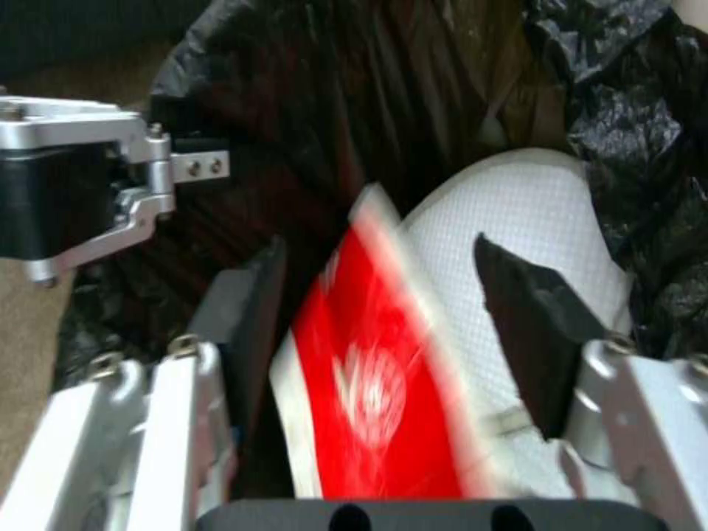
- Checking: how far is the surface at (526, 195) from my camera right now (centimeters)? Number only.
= 18.3
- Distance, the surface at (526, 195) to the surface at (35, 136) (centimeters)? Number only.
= 19.9
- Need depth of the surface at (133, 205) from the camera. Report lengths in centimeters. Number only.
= 14.1
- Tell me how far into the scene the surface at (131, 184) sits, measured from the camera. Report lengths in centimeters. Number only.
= 14.4
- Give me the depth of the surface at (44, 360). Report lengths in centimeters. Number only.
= 53.6
